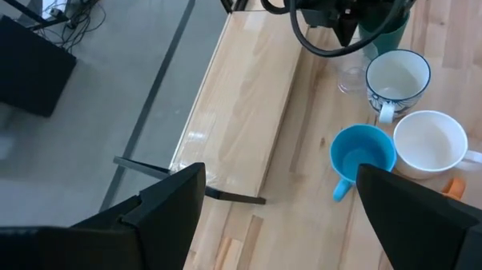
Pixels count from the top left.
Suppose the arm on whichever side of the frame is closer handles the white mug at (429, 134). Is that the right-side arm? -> yes
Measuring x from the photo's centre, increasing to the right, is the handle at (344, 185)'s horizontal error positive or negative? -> positive
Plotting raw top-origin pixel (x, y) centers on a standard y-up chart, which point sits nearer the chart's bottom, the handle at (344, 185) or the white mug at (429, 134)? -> the white mug
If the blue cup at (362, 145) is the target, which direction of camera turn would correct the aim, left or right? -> right
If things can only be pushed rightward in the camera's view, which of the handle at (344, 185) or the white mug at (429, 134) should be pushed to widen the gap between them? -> the white mug
